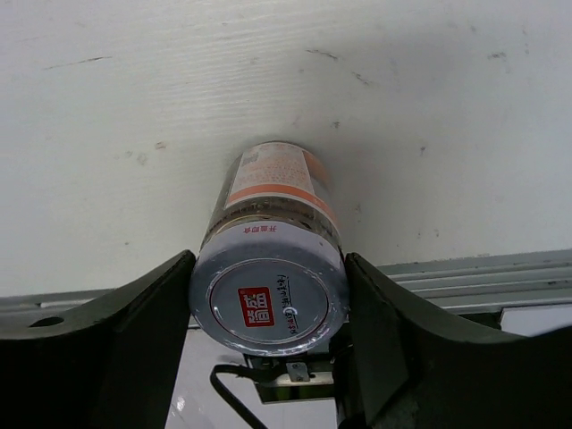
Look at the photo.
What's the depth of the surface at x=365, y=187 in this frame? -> around 20.9 cm
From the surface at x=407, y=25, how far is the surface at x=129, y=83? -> around 13.9 cm
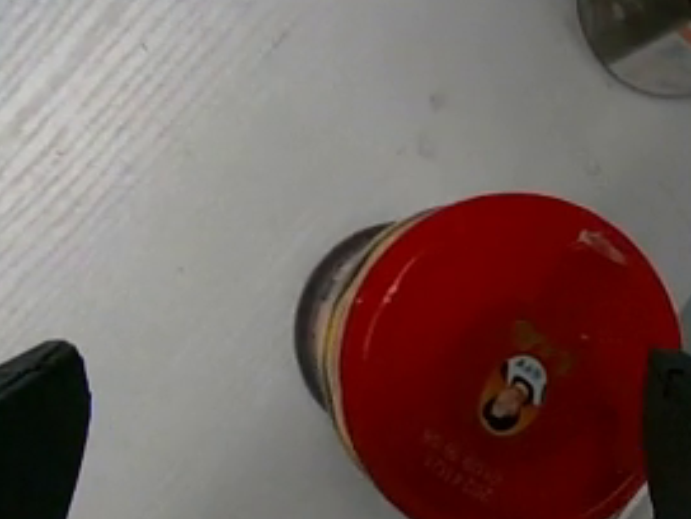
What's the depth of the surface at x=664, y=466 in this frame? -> around 13.5 cm
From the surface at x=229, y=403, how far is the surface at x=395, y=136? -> around 9.7 cm
